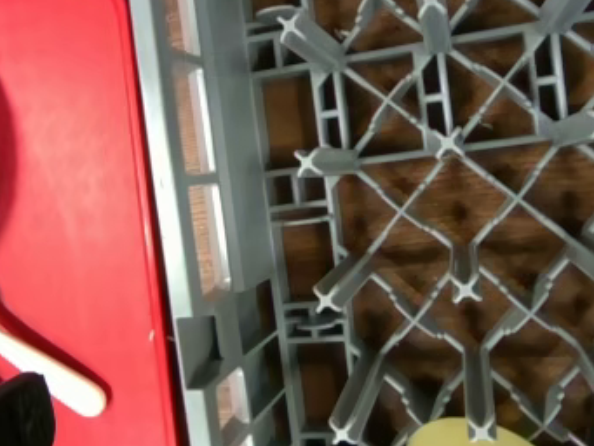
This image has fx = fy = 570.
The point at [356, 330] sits 30 cm from the camera.
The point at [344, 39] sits 29 cm from the camera.
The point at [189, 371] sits 23 cm from the camera.
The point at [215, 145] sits 25 cm from the camera.
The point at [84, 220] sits 35 cm from the camera.
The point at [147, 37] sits 22 cm from the camera.
